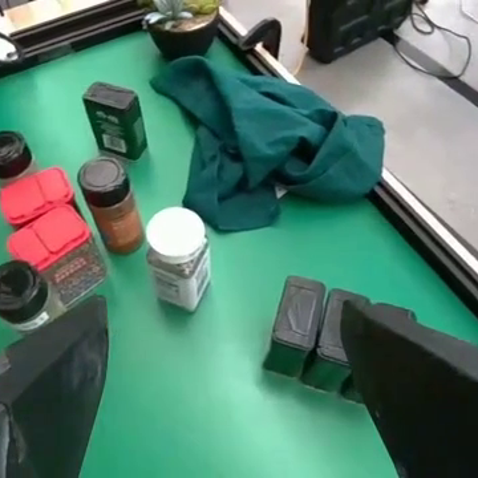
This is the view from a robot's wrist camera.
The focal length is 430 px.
1. To close the horizontal gap between the brown jar and the gripper by moving only the gripper, should it be shifted left or right? Return JSON.
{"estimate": "left"}
2. If the brown jar were shoved to the right across the picture, would it head toward the edge or the middle? Return JSON.
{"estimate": "the middle"}
